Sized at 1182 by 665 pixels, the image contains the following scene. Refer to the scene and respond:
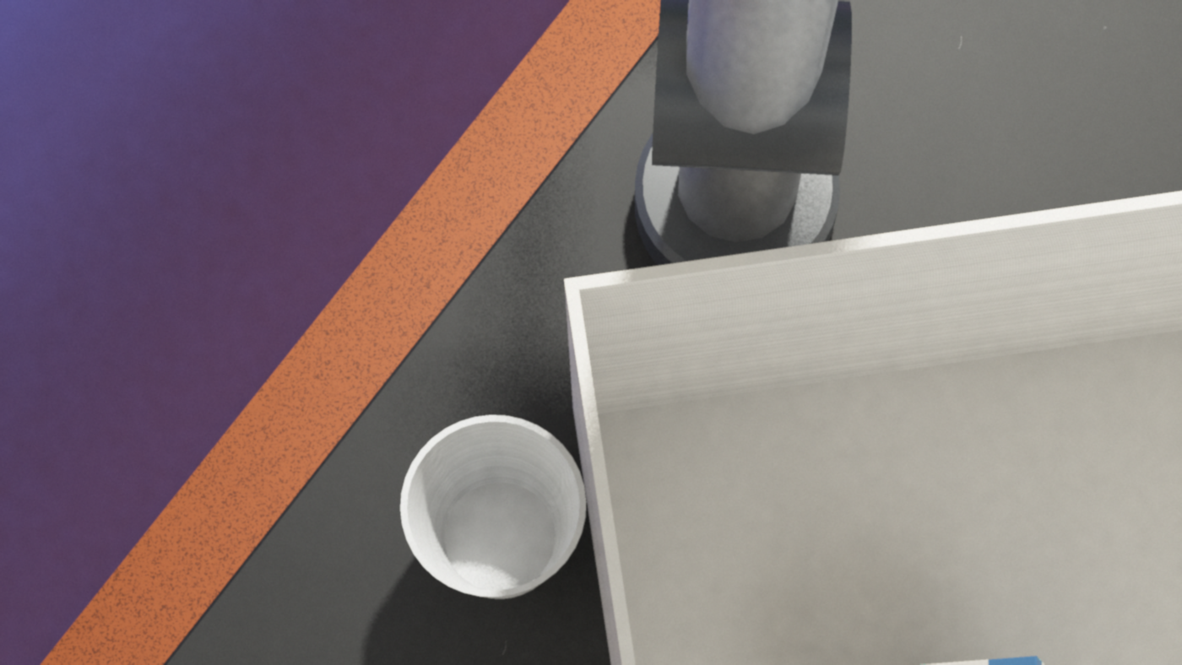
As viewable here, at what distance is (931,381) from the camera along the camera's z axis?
1.364m

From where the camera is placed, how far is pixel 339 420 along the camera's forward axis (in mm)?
2066

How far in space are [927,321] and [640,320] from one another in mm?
153

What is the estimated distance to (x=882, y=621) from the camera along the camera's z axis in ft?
4.367

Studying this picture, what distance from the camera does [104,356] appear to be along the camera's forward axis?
5.650ft

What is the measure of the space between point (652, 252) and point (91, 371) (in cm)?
49.2

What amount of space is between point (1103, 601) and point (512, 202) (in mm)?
870

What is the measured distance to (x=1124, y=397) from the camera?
4.464ft

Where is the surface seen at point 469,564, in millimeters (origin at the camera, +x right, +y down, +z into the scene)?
(-59, 114, 1340)

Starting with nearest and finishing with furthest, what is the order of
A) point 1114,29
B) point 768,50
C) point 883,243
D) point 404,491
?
point 768,50
point 883,243
point 404,491
point 1114,29

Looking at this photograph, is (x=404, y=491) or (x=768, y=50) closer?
(x=768, y=50)

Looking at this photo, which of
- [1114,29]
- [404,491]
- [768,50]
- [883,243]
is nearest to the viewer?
[768,50]

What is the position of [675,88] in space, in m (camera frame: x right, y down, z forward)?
(0.036, -0.106, 1.190)

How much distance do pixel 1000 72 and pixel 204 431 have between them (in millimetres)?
807

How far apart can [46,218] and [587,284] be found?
0.458 m

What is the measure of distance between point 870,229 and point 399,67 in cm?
57.9

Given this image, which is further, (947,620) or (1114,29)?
(1114,29)

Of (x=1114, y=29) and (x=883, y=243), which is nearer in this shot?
(x=883, y=243)

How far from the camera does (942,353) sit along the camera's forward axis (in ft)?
4.409

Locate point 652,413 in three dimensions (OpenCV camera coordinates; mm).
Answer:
(30, 40, 1361)

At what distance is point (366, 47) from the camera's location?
5.893 ft

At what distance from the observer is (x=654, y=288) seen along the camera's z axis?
1167mm

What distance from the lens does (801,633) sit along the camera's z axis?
52.36 inches
